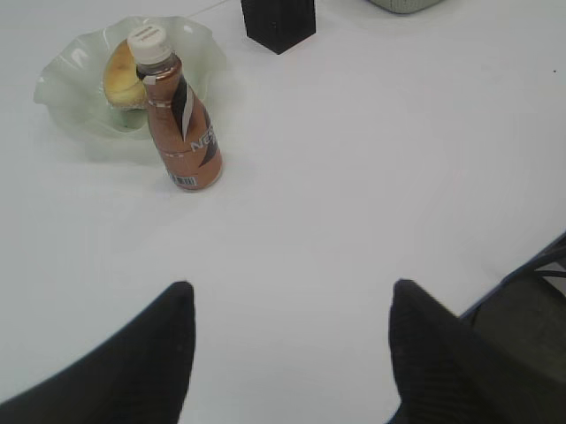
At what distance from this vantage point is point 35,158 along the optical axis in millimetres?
505

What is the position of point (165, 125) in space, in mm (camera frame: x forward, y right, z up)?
(386, -104, 64)

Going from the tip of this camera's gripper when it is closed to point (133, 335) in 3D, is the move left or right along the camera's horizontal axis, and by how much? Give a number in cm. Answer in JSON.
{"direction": "left", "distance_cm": 3.3}

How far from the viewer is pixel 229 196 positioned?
446 millimetres

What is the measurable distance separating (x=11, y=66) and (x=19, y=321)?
41.7 cm

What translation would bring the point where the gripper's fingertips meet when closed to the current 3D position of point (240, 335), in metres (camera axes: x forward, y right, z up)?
(0.235, -0.037, -0.080)

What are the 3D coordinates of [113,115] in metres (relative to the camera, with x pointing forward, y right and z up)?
(0.538, -0.209, 0.102)

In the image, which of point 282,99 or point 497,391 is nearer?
point 497,391

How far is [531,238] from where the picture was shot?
38.6cm

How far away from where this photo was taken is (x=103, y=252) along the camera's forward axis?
0.417m

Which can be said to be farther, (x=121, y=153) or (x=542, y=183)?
(x=121, y=153)

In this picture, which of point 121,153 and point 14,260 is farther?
point 121,153

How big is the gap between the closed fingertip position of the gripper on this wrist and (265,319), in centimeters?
25.2

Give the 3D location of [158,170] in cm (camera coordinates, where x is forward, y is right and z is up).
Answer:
(47.6, -13.6, 2.9)

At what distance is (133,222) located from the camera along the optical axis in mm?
436

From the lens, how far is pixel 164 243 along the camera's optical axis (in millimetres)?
418

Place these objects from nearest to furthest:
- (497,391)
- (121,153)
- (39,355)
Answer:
(497,391) < (39,355) < (121,153)

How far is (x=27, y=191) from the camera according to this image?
475 millimetres

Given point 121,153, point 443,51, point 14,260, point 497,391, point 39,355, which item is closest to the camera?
point 497,391

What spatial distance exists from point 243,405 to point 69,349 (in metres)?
0.154

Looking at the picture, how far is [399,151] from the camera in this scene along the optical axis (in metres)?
0.462

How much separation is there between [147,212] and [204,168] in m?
0.075

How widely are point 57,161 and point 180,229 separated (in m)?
0.189

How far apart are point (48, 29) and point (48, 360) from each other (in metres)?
0.538

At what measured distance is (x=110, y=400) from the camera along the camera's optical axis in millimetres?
68

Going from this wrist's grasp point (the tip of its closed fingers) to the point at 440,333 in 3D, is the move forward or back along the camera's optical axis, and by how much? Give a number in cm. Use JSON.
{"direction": "back", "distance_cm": 3.1}

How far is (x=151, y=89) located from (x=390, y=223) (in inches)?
9.55
